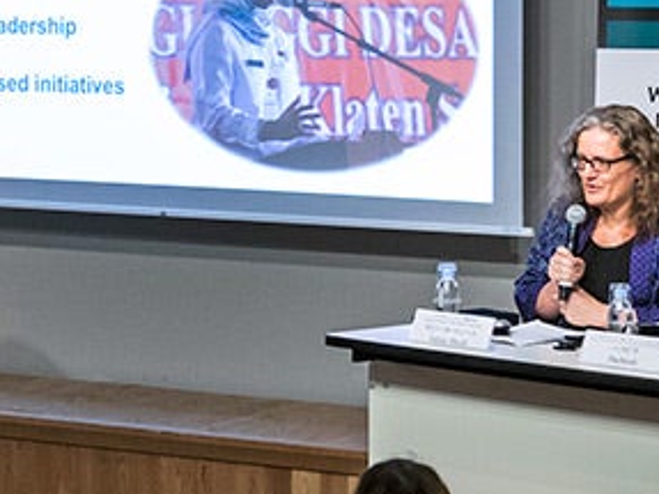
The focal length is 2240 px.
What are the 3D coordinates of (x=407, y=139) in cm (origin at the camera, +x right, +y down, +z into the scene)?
(24, -33, 682)

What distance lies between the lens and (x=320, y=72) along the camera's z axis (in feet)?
22.8

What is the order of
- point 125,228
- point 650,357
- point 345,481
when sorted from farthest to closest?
point 125,228
point 345,481
point 650,357

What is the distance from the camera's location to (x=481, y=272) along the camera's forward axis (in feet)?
22.5

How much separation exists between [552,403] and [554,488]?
0.19m

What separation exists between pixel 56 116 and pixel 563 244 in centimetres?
253

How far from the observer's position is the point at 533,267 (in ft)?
17.9

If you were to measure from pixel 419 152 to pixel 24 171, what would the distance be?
4.76ft

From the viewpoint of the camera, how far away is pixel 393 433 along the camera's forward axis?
5.26 m

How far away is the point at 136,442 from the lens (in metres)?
6.64

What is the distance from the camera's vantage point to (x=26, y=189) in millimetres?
7502

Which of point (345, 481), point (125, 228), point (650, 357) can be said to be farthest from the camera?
point (125, 228)

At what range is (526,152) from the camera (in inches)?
266

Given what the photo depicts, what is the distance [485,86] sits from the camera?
262 inches

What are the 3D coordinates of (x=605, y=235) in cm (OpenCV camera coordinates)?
(66, -3, 533)

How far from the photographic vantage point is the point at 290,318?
285 inches

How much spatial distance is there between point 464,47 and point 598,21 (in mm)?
480

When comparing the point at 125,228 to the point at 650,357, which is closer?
the point at 650,357

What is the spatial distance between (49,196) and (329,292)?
3.34 ft

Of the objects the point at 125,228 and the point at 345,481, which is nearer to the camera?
the point at 345,481

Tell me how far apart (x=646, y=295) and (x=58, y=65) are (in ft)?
9.17

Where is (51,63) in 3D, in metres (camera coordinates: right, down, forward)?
(-0.91, -0.60, 7.39)
